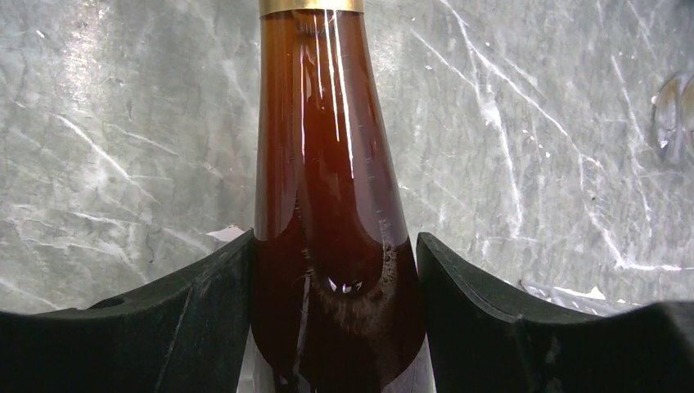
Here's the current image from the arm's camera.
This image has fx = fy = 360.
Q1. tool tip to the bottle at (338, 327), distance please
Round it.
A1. Roughly 0.05 meters

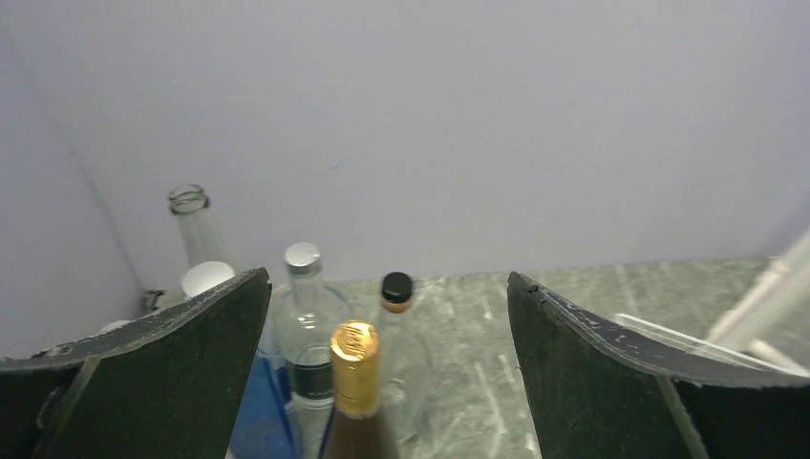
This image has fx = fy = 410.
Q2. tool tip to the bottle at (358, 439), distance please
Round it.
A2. Roughly 0.18 meters

